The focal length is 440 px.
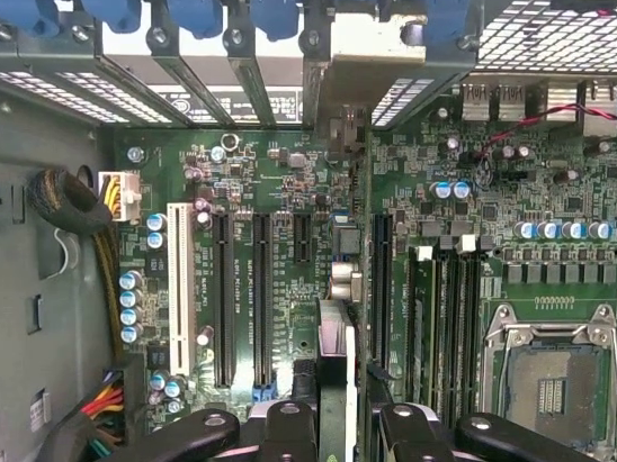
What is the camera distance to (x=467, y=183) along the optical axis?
0.23 m

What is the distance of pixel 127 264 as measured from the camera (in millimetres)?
229

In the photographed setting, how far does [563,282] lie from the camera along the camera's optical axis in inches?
9.03

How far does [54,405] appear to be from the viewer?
0.18 metres

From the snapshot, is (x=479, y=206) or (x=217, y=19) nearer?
(x=217, y=19)

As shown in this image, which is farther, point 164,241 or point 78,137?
point 164,241

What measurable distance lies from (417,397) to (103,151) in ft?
0.68

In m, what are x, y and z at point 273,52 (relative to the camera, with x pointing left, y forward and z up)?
(0.010, 0.121, 0.049)

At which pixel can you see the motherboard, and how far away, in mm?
[488, 187], 230 mm

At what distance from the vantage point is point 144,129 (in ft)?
0.75

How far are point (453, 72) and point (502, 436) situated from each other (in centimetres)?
9.6

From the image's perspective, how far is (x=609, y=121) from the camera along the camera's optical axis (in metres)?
0.20

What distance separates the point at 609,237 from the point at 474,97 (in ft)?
0.36

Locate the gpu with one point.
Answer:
(339,396)

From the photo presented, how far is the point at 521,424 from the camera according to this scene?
236 millimetres

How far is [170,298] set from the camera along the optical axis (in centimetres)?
22.2

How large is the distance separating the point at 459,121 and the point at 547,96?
0.04 m

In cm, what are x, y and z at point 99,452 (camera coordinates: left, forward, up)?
(9.4, 19.7, -10.0)

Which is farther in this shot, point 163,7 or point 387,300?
point 387,300
